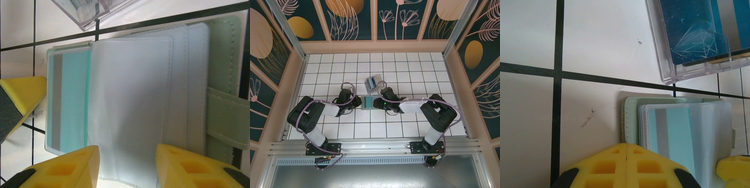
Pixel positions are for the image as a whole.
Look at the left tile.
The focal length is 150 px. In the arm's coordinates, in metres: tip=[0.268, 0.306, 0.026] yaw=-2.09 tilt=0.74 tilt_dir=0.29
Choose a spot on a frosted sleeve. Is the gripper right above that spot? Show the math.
Frosted sleeve: pixel (129, 98)
Going straight down, the gripper lands at: (133, 149)
Offset right in the image: about -0.001 m
Offset up in the image: about 0.033 m
Image right, in the arm's axes = (cos(yaw), sin(yaw)) = (cos(-2.09), sin(-2.09)) = (-0.496, -0.868)
Image up, in the arm's axes = (-sin(yaw), cos(yaw)) = (0.868, -0.496)
Move = offset right * image right + offset up * image up = -0.001 * (-0.496, -0.868) + 0.033 * (0.868, -0.496) = (0.029, -0.015) m
Target = tip + move = (0.268, 0.306) + (0.029, -0.015) = (0.297, 0.291) m
Distance to move = sqrt(0.029^2 + (-0.015)^2) = 0.033 m
Lined up (within 0.02 m)? 0.033 >= 0.02, so no
